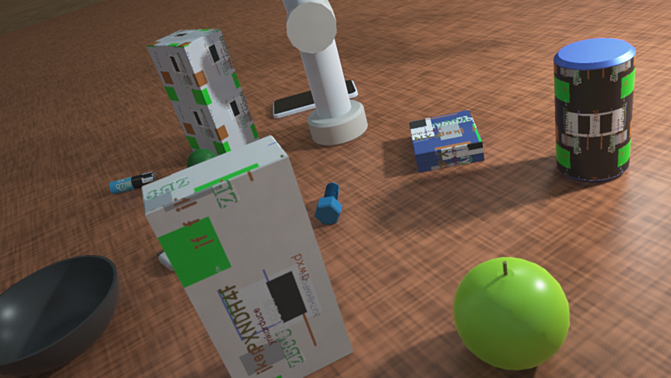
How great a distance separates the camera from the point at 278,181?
313mm

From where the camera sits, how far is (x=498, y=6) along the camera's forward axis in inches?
41.57

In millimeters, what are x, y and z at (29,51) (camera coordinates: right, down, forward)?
(-1239, -556, 2095)

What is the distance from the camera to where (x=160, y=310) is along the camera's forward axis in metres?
0.499

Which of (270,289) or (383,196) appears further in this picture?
(383,196)

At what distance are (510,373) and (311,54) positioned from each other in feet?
1.466

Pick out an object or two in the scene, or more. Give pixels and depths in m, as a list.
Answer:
- can (594,108): 0.458 m
- bolt (329,205): 0.537 m
- box (250,262): 0.330 m

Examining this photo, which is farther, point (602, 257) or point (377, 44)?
point (377, 44)

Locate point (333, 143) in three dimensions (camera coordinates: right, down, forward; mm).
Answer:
(-3, -61, 698)

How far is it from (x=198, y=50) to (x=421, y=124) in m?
0.305

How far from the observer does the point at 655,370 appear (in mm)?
328

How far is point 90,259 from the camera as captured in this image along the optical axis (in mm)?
523

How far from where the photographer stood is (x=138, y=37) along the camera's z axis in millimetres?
1750

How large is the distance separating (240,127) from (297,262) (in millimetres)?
441

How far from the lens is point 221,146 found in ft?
2.417

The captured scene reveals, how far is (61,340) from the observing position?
422mm

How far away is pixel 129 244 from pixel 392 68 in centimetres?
52.5

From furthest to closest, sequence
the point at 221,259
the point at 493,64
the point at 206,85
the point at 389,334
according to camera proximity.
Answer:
1. the point at 493,64
2. the point at 206,85
3. the point at 389,334
4. the point at 221,259
